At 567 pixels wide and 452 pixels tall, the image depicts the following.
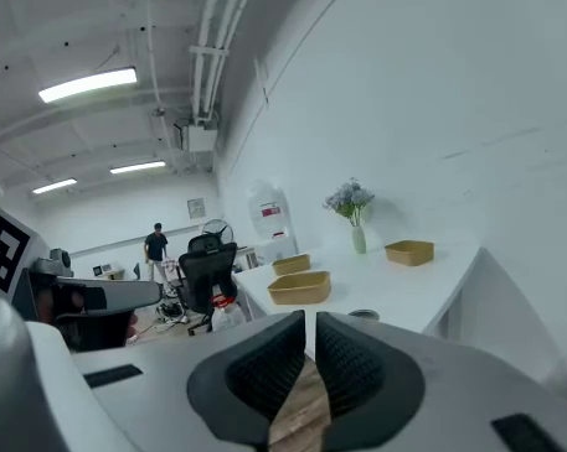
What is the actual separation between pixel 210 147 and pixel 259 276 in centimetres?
394.4

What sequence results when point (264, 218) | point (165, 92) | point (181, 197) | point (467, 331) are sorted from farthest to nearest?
point (181, 197)
point (165, 92)
point (264, 218)
point (467, 331)

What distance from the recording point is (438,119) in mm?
456

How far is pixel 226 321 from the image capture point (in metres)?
1.31

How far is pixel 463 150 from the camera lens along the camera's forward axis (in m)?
0.41

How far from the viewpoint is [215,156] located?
4.88 metres

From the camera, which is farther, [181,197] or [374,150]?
[181,197]

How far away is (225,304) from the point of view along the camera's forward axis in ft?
4.53

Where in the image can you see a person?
(158,250)

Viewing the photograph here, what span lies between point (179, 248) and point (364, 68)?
5.77m

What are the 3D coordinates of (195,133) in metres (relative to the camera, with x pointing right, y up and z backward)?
(-1.685, 1.712, -3.192)

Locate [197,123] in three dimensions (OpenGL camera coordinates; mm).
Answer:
(-1542, 1778, -2955)

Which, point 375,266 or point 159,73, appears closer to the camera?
point 375,266

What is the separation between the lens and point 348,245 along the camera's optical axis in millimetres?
1024

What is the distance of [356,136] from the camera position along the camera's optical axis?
807 mm

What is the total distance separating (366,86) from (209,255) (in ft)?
5.29

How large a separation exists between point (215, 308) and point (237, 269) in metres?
2.60

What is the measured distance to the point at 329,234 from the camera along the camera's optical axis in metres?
1.17
